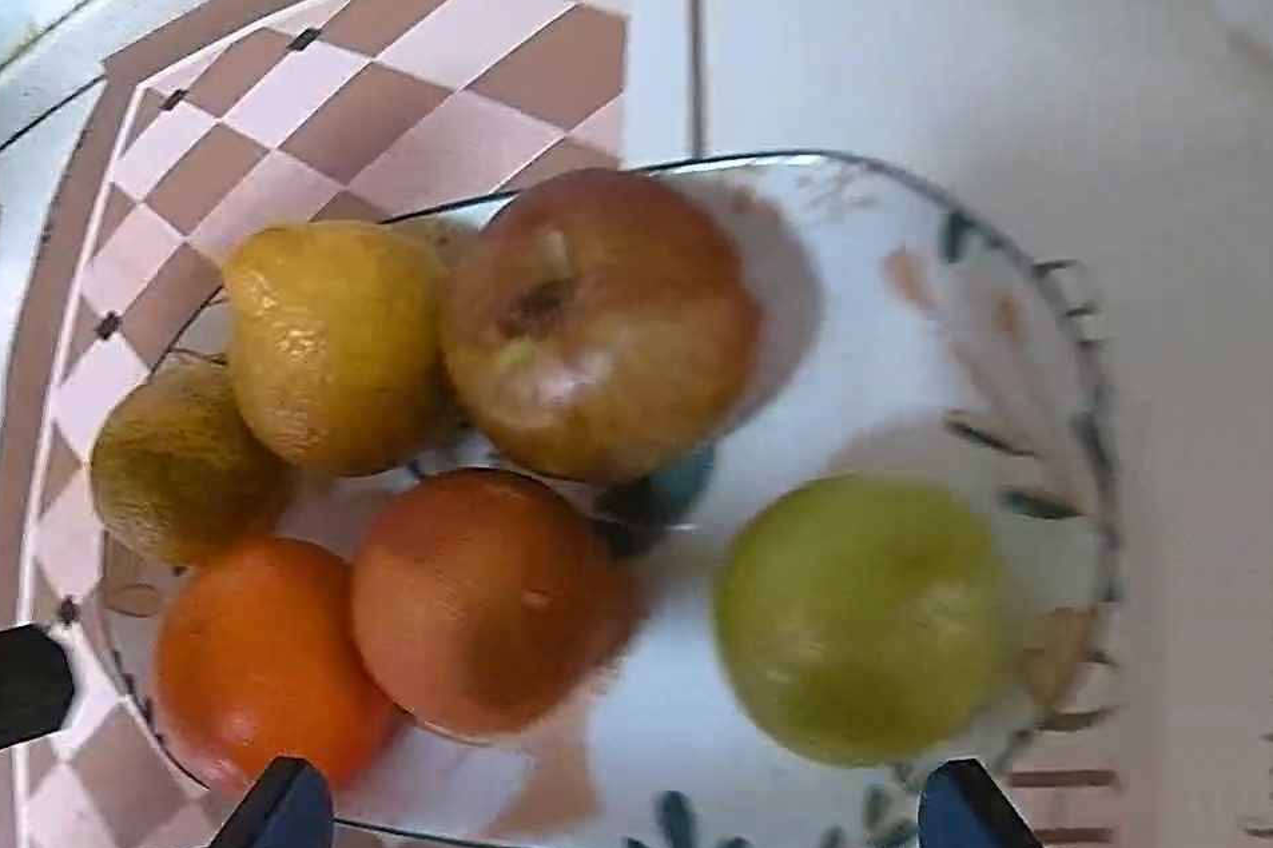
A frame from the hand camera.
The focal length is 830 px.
Taking x as the pixel column, increasing rightward, which object would argmin over x return: the green apple near <863, 620> or the brownish apple near <603, 326>?
Answer:
the brownish apple
Which way, right or left, should the robot turn its wrist to bring the patterned white plate near <1003, 279> to the middle of the picture?
Answer:
right
If the green apple near <863, 620> were moved slightly leftward in the frame, would it get farther from the brownish apple near <603, 326> in the image?
Answer:
no
